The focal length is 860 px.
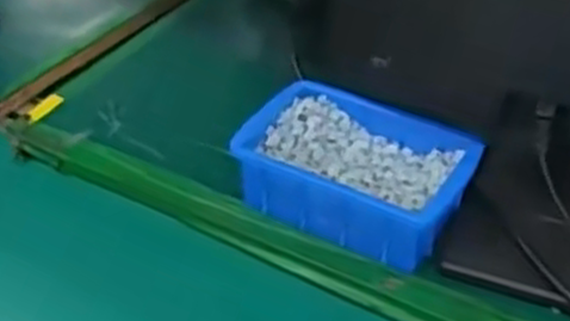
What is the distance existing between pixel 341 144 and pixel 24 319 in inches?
18.78

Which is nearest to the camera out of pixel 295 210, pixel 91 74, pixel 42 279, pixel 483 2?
pixel 483 2

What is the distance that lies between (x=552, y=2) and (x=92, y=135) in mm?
350

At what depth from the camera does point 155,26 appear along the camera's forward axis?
0.77 m

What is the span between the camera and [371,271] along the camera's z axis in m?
0.55

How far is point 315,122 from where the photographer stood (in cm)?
60.9

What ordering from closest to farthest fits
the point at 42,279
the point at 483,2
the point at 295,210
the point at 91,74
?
the point at 483,2 < the point at 295,210 < the point at 91,74 < the point at 42,279

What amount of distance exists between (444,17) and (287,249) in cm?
18.6

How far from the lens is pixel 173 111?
2.294ft

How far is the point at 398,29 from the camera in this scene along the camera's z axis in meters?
0.56

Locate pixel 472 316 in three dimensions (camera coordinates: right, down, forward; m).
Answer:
(0.112, 0.093, 0.522)

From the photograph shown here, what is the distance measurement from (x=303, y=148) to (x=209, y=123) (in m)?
0.13

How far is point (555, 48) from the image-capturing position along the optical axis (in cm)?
50.8

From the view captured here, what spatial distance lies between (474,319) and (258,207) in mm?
162

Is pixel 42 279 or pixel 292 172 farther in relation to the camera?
pixel 42 279

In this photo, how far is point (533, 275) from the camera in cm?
53.5

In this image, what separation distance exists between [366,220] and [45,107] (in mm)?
290

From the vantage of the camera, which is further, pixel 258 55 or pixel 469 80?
pixel 258 55

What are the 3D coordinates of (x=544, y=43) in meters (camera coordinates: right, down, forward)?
(0.155, -0.070, 0.512)

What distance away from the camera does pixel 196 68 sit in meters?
0.73

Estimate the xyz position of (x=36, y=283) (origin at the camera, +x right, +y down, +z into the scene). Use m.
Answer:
(-0.261, 0.129, 0.914)

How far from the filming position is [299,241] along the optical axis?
1.903 feet
